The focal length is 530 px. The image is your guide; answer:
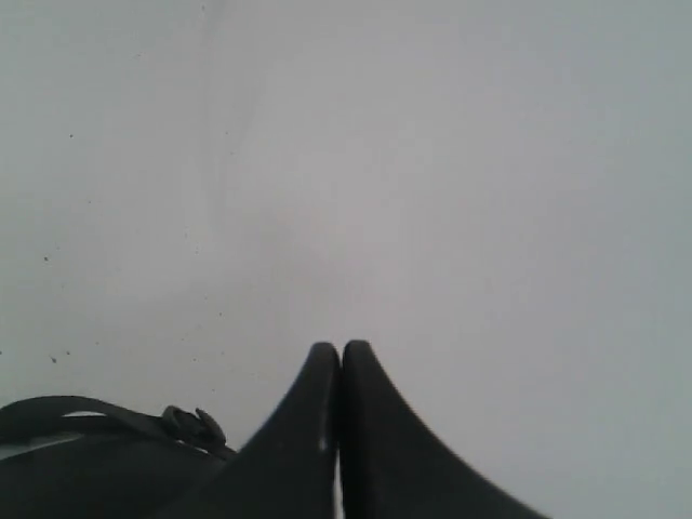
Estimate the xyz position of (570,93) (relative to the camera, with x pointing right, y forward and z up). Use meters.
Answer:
(0.209, 0.498, 0.132)

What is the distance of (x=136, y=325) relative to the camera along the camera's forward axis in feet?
2.247

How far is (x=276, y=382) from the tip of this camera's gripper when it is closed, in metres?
0.539

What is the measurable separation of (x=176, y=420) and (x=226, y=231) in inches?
10.04

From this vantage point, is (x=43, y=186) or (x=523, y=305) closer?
(x=523, y=305)

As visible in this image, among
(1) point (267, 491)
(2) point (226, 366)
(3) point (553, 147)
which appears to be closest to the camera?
(1) point (267, 491)

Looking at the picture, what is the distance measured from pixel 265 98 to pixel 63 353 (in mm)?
445

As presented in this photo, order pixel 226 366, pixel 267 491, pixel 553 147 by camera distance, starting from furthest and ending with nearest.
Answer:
pixel 226 366 → pixel 553 147 → pixel 267 491

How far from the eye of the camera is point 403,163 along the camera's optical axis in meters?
0.556

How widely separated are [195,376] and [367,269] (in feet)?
0.873

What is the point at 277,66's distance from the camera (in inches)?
22.99

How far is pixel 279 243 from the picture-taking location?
2.008 ft

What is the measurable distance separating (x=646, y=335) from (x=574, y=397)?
3.56 inches

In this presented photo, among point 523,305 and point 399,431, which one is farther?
point 523,305

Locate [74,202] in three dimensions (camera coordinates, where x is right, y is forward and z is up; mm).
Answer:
(-347, 690, 42)

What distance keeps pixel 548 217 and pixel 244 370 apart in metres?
0.387

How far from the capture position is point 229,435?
0.662 meters

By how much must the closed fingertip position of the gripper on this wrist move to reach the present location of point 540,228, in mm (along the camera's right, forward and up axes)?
(192, 404, 38)

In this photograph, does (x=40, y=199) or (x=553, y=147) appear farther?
(x=40, y=199)

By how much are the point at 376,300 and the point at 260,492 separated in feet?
1.718

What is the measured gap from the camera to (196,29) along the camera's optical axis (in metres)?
0.608

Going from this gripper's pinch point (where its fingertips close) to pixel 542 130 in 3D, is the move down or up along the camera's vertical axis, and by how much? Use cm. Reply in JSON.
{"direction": "up", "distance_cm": 13.2}

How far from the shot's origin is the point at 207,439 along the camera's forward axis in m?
0.677

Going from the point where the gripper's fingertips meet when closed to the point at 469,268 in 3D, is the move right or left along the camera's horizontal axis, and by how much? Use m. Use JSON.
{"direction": "right", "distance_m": 0.130}

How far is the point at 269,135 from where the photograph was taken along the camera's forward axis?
0.598 metres

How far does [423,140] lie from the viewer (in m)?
0.547

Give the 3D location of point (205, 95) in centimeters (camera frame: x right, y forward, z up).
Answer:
(-15.9, 61.5, 16.1)
